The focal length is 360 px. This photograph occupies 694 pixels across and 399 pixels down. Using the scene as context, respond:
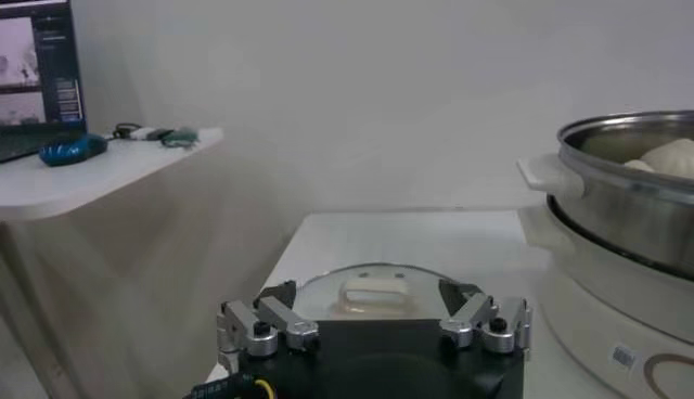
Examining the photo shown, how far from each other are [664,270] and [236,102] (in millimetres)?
705

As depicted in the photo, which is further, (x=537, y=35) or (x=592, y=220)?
(x=537, y=35)

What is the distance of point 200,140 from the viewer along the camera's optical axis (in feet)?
1.850

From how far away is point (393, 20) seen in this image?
62.8 cm

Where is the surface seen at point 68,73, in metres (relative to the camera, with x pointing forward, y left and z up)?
(0.636, 0.509, 0.234)

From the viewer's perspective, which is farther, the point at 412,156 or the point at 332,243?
the point at 412,156

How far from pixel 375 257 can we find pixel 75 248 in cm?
83.3

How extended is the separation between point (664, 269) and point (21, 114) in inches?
37.42

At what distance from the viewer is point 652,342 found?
11.33 inches

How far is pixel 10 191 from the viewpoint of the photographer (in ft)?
1.243

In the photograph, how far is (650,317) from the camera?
0.929ft

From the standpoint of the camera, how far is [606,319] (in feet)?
1.043

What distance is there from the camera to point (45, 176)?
0.426m

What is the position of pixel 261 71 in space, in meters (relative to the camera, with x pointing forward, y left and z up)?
(0.697, 0.174, 0.258)

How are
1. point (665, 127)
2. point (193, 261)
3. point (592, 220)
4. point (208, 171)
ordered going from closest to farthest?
point (592, 220)
point (665, 127)
point (208, 171)
point (193, 261)

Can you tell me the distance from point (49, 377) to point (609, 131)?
1.488 metres

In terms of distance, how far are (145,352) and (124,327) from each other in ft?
0.317

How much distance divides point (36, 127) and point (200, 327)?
592 mm

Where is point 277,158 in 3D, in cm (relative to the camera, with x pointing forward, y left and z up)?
(75.5, 15.5, 9.3)

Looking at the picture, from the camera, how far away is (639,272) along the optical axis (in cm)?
27.8

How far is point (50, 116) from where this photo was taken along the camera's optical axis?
2.118 ft

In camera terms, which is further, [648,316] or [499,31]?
[499,31]

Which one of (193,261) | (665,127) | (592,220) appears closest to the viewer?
(592,220)
